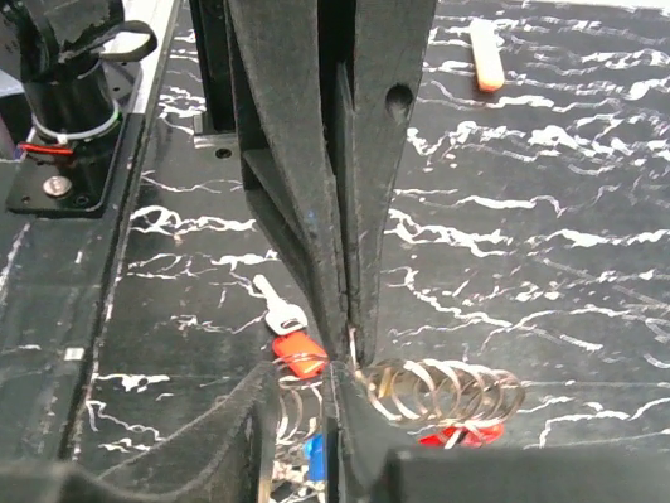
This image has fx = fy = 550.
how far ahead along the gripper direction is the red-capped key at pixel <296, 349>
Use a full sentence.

To be level with the red-capped key at pixel <296, 349>, the gripper must still advance 5 in.

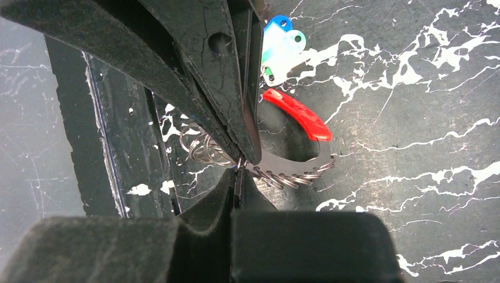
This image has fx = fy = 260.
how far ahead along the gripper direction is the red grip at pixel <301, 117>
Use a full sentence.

To be level with the red grip at pixel <301, 117>, the gripper must still advance 3 in.

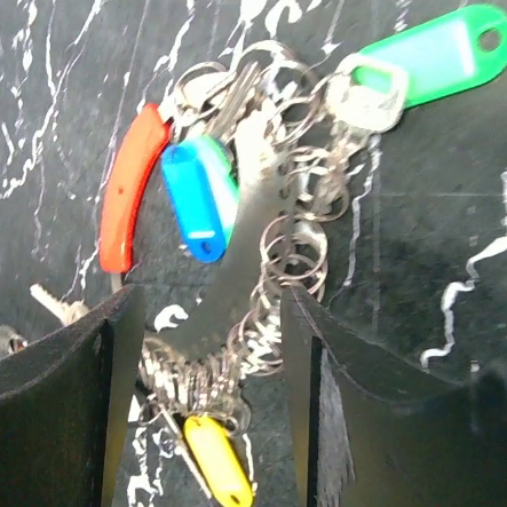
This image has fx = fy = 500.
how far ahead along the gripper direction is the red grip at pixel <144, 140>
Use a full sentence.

To be level with the red grip at pixel <144, 140>, the gripper must still advance 3 in.

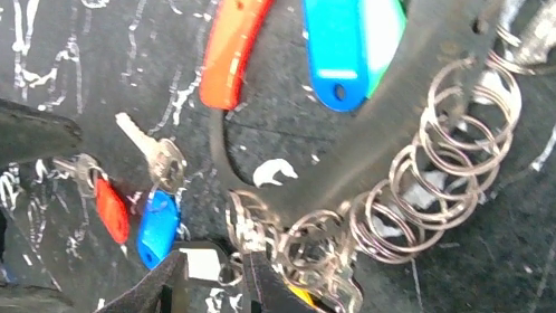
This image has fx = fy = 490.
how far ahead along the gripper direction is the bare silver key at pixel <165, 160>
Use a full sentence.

To be level with the bare silver key at pixel <165, 160>, the gripper must still advance 3 in.

